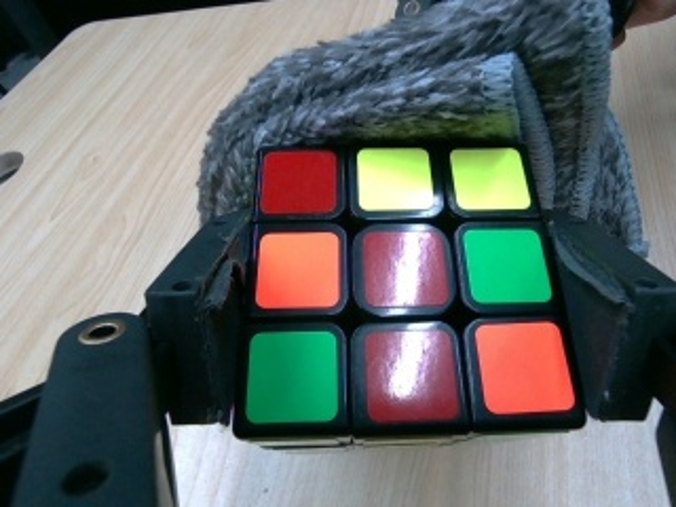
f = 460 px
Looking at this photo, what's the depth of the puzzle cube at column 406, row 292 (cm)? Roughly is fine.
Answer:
about 9 cm
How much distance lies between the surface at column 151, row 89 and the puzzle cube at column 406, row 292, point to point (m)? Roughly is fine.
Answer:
about 0.41 m
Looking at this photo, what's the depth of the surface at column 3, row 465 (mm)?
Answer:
about 63 mm
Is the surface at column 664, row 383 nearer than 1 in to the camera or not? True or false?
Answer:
false
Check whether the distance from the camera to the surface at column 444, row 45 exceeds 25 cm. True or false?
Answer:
false
